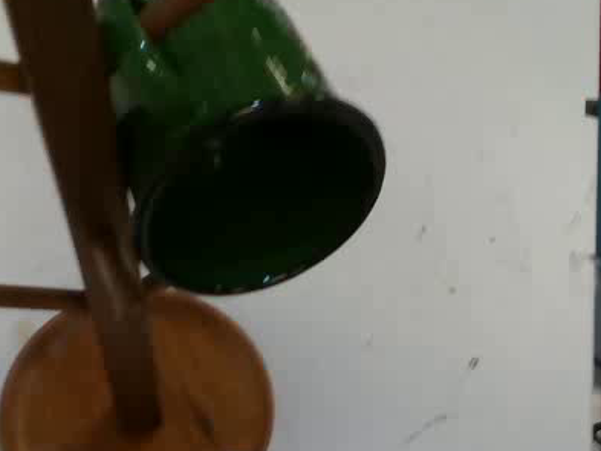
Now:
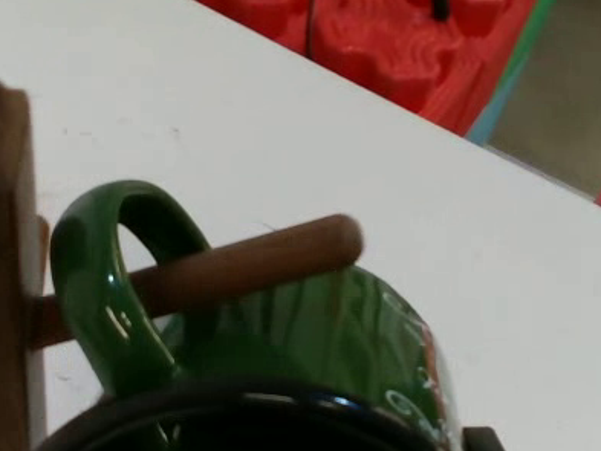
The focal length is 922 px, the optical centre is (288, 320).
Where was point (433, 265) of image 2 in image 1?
[315, 0]
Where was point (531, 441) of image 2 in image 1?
[436, 111]
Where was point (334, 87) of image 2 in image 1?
out of view
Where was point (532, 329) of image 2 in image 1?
[411, 24]
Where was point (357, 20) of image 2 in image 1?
out of view
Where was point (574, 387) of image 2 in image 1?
[457, 58]
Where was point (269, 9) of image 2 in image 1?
out of view
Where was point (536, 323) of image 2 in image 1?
[412, 18]
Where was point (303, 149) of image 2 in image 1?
out of view
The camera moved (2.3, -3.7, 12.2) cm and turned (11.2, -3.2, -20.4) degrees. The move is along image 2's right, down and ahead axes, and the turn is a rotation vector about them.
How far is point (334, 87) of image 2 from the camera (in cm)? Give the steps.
Same point in image 1: out of view, so can't triangulate
Estimated depth ≈ 67.4 cm
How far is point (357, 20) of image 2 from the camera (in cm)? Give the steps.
Same point in image 1: out of view, so can't triangulate
Estimated depth ≈ 82.0 cm
